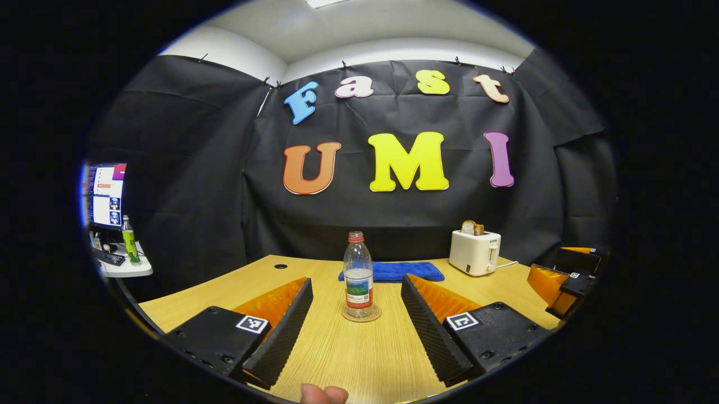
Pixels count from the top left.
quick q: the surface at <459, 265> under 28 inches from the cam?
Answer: Yes.
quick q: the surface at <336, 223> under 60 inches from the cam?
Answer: Yes.
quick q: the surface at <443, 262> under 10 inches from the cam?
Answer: No.
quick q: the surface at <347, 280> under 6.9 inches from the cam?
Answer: No.
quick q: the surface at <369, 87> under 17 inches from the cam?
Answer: No.
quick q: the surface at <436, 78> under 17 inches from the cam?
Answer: No.
